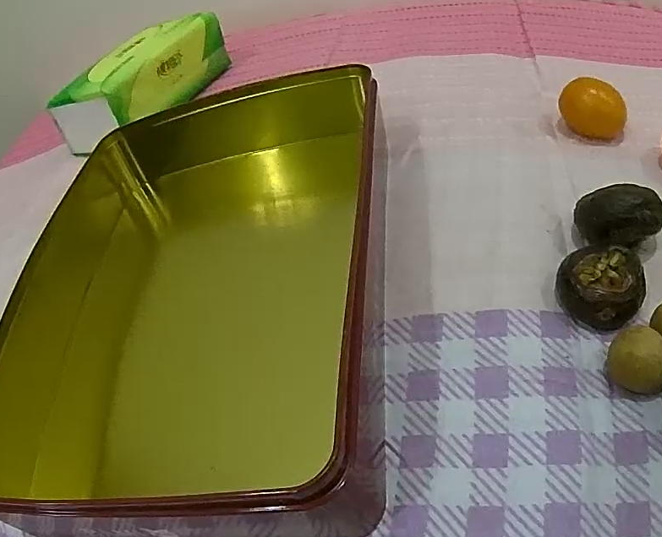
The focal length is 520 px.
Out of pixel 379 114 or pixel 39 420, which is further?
pixel 379 114

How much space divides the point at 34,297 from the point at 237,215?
11.8cm

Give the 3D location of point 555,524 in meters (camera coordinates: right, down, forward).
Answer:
(0.070, 0.080, 0.139)

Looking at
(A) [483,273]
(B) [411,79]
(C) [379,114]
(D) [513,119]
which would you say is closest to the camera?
(A) [483,273]

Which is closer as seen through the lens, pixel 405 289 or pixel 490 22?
pixel 405 289

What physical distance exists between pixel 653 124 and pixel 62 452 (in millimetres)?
369

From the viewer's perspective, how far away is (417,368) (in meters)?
0.19

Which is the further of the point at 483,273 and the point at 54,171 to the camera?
the point at 54,171

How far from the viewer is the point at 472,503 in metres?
0.15

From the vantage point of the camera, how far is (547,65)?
33.8 centimetres

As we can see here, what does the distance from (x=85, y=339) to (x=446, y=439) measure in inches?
7.68

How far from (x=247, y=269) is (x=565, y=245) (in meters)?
0.15

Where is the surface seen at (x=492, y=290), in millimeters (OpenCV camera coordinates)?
(66, 8, 209)

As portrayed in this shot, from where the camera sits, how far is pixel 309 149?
0.31 m

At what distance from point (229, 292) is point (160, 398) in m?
0.06

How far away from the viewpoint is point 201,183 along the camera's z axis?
1.046 feet

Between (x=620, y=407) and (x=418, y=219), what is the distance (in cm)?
12.8

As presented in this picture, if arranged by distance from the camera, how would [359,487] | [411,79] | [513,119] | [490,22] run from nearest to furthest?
[359,487] → [513,119] → [411,79] → [490,22]

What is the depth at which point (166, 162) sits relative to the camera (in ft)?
1.08

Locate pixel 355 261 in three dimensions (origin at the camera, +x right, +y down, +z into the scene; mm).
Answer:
(8, -2, 169)

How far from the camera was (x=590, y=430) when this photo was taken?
0.16 metres

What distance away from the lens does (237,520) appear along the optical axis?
134mm

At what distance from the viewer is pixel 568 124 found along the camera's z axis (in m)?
0.27
